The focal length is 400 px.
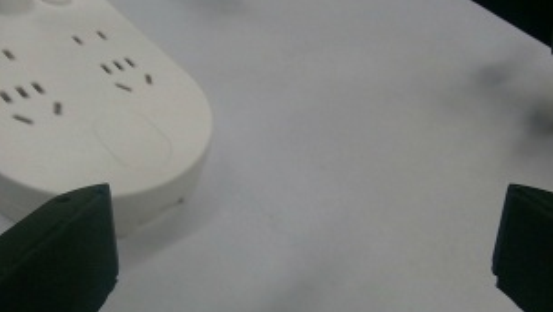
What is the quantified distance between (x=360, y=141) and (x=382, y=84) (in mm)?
79

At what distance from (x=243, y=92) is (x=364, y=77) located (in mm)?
111

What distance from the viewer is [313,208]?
0.691ft

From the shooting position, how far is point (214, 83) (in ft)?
0.833

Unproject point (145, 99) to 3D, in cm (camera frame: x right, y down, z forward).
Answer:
(-5.9, -2.5, 17.8)

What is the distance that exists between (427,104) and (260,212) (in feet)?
0.629

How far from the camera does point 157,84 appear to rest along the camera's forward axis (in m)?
0.187

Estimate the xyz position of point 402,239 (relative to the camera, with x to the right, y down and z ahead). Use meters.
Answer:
(0.068, 0.046, 0.215)

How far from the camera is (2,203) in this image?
145mm

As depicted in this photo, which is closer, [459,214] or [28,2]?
[28,2]

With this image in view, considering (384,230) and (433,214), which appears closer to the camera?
(384,230)

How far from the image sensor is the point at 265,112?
0.251 meters

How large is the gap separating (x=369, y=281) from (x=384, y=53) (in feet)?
0.752

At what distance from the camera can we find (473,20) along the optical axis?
1.583ft

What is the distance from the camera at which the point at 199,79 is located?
0.252 meters

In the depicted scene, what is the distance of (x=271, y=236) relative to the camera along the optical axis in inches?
7.50

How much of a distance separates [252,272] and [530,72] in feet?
1.341

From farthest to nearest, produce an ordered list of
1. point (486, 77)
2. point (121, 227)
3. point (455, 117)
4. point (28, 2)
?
point (486, 77) > point (455, 117) > point (28, 2) > point (121, 227)

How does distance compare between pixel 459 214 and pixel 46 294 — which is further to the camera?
pixel 459 214

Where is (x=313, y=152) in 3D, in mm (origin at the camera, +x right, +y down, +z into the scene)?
(22, -2, 240)

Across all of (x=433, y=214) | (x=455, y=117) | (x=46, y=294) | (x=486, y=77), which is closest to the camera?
(x=46, y=294)

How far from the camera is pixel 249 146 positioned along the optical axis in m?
0.226

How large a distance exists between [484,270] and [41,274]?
22.3cm
